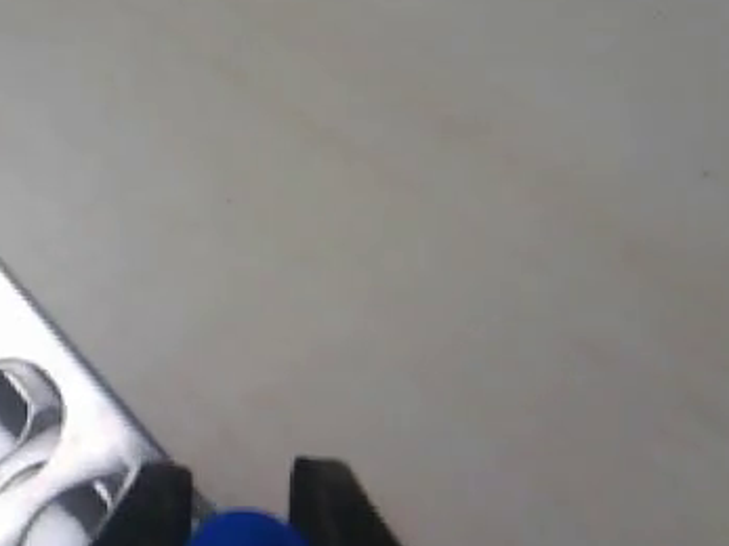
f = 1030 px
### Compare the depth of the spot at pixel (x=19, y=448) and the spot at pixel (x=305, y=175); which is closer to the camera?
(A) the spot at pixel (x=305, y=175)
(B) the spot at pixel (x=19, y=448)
(B) the spot at pixel (x=19, y=448)

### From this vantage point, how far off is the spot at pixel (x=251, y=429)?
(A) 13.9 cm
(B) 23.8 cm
(B) 23.8 cm

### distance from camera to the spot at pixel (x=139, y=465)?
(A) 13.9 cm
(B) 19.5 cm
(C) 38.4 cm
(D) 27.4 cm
(A) 13.9 cm

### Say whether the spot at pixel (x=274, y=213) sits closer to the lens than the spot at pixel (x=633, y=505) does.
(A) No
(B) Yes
(A) No

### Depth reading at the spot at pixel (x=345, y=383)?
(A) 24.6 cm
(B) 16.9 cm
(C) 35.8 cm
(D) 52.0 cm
(A) 24.6 cm

